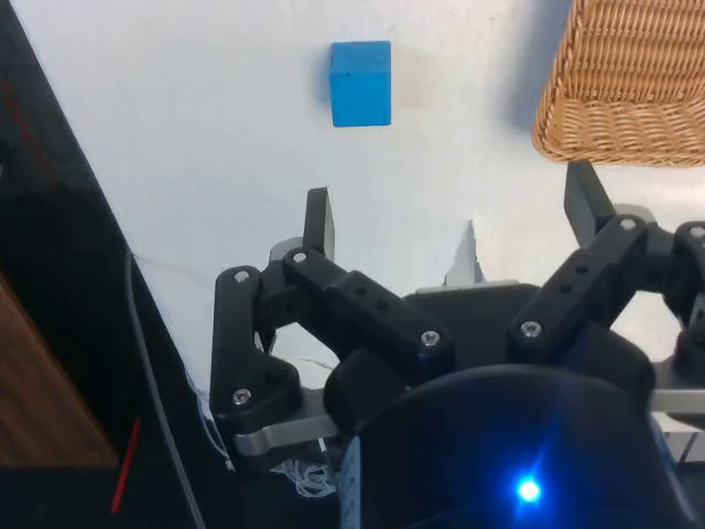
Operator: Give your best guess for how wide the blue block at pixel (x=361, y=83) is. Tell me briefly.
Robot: I'd put it at 2.0 inches.
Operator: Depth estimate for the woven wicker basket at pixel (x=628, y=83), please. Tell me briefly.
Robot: Close to 22.3 inches.
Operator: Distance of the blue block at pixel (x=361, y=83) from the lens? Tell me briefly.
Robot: Maybe 20.8 inches.
